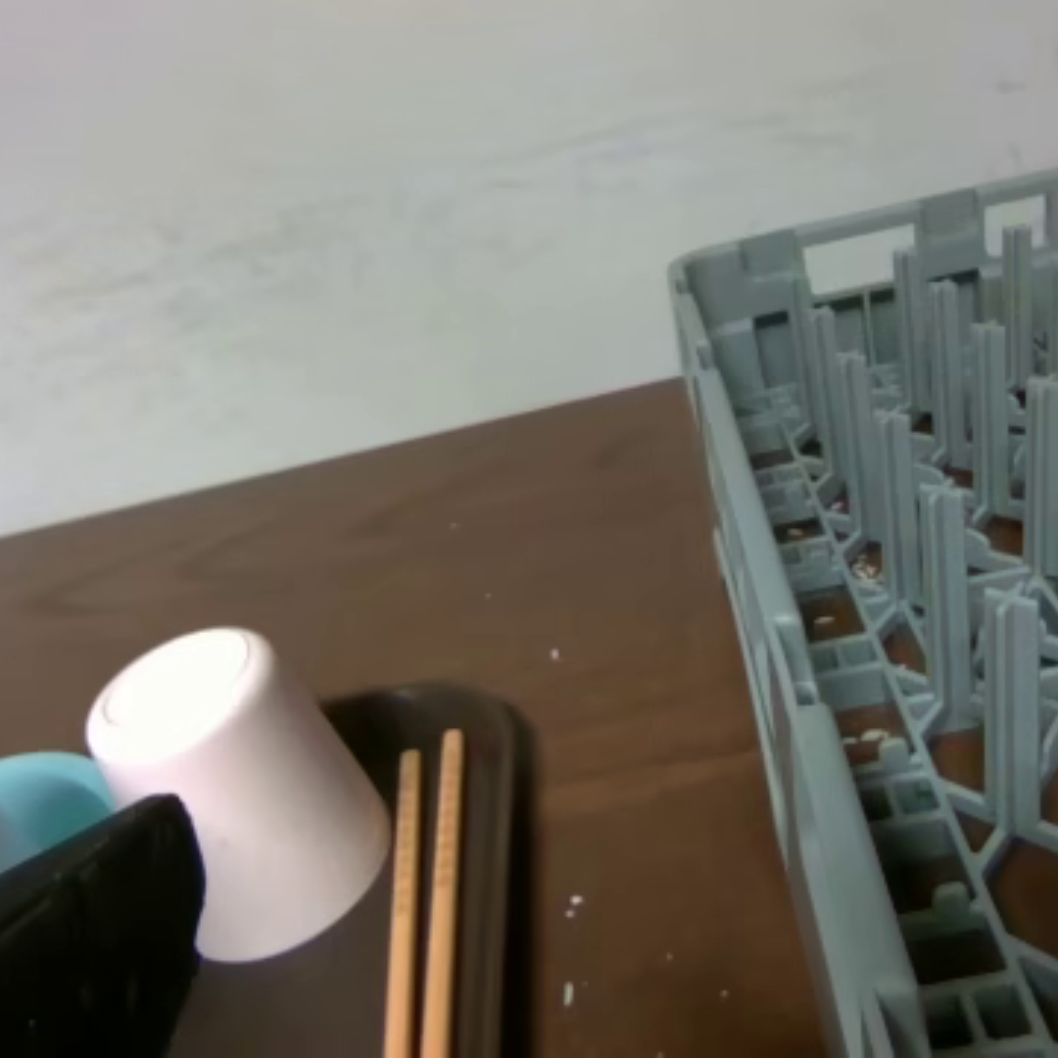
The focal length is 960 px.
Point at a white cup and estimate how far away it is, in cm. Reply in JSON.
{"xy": [210, 730], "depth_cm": 26.6}
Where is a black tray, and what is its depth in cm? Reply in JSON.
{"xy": [292, 1003], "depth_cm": 27.8}
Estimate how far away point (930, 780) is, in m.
0.28
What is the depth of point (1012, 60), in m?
0.54
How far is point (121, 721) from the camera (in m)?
0.27
